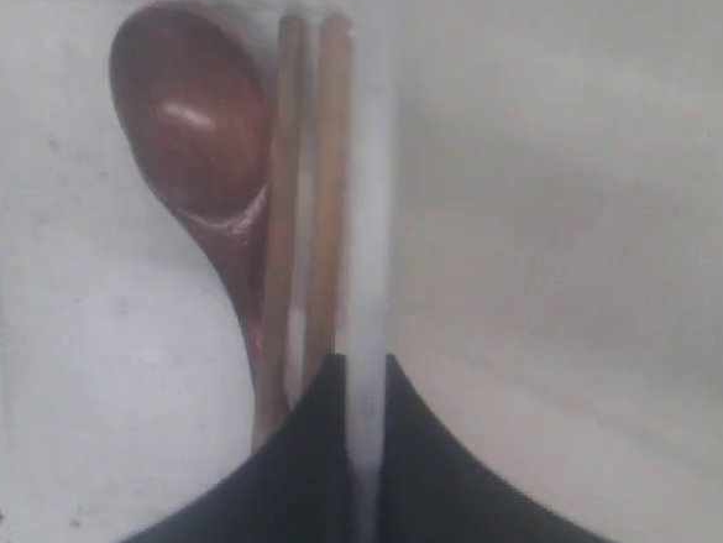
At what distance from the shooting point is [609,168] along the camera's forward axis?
0.149 m

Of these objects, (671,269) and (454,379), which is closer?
(671,269)

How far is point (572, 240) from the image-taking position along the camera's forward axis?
159mm

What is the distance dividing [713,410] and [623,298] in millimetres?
37

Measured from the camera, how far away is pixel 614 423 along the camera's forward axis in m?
0.171

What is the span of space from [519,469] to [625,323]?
2.26 inches

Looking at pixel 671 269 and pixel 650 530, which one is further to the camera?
pixel 650 530

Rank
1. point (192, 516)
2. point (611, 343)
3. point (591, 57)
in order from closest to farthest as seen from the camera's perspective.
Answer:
point (192, 516), point (591, 57), point (611, 343)

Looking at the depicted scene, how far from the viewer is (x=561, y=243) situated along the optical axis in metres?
0.160

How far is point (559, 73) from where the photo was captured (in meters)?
0.146

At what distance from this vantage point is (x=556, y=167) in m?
0.154

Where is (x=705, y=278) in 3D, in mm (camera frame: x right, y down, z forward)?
(84, 2, 150)

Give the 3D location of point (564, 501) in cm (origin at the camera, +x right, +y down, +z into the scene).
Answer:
(6.0, 6.8, 18.5)

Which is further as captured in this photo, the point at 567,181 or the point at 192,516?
the point at 567,181

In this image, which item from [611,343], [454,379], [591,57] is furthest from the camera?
[454,379]

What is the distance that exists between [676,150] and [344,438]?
10.8 cm

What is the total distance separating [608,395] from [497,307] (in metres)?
0.038

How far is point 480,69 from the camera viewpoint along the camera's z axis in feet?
0.502

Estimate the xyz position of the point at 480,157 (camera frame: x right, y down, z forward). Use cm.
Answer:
(3.1, -3.0, 16.0)

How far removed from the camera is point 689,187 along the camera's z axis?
0.474ft

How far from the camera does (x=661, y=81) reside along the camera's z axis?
13.9cm

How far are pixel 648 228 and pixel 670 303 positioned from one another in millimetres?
20

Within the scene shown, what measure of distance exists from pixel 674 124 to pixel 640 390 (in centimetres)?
7.0
